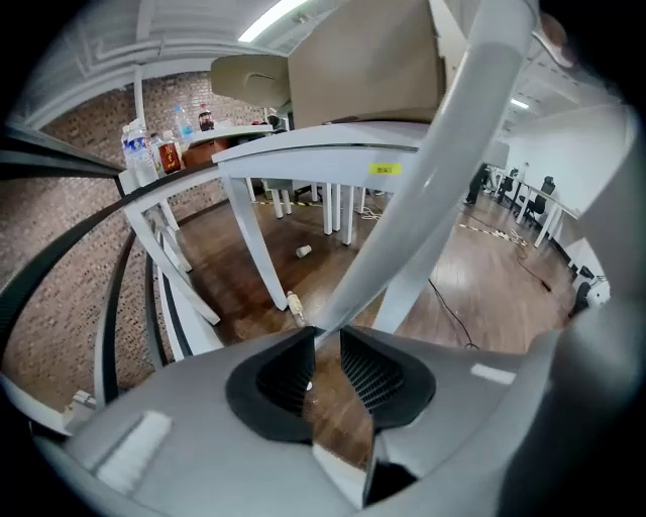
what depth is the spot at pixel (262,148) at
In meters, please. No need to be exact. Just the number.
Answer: 0.23
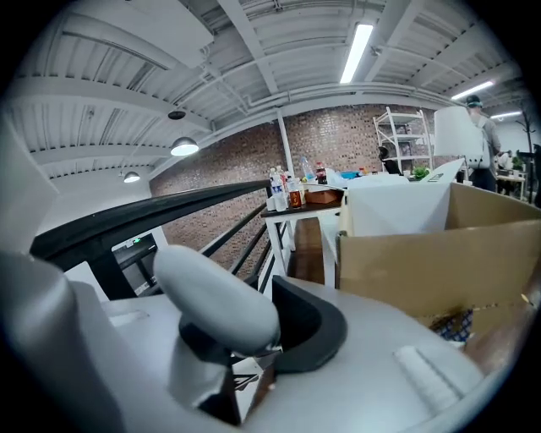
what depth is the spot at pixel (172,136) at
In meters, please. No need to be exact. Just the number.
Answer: 2.84
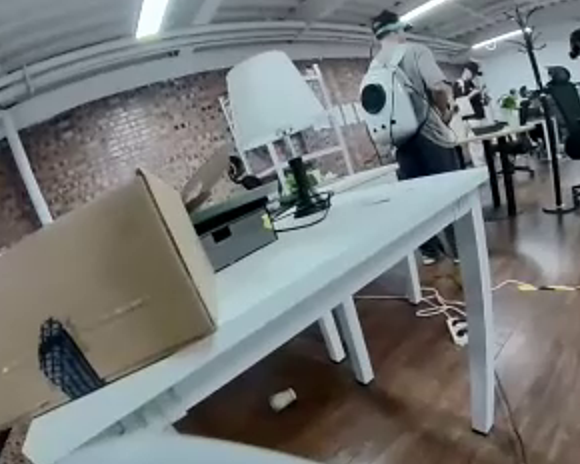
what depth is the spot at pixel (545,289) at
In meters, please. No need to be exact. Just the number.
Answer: 1.27
